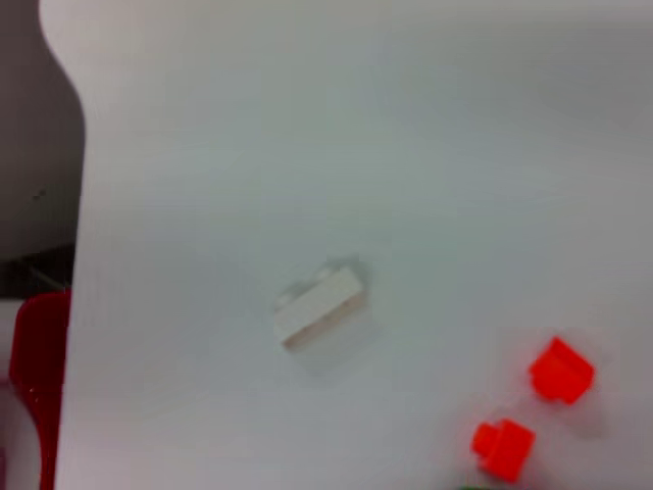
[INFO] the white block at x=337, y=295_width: 1.4 cm
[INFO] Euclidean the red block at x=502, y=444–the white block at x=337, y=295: 6.8 cm
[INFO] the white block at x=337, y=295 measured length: 3.3 cm
